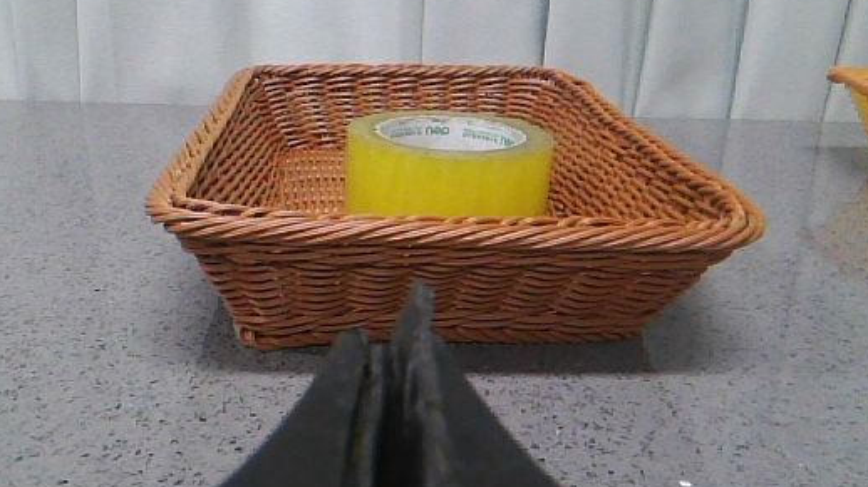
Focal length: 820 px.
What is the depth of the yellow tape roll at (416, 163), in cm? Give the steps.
Physical size ≈ 10.5 cm
Opposite edges: (346, 163), (550, 163)
Apparent size = 550 − 346 = 204 px
Distance from the camera = focal length × physical size / apparent size = 820 × 10.5 / 204 = 42.2 cm
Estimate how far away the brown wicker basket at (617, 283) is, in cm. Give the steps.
Physical size ≈ 23.8 cm
Opposite edges: (148, 208), (742, 196)
Apparent size = √((742 − 148)² + (208 − 196)²) = 594 px
Distance from the camera = focal length × physical size / apparent size = 820 × 23.8 / 594 = 32.9 cm
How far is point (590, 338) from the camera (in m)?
0.350
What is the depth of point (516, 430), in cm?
29.2
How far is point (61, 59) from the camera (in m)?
0.755
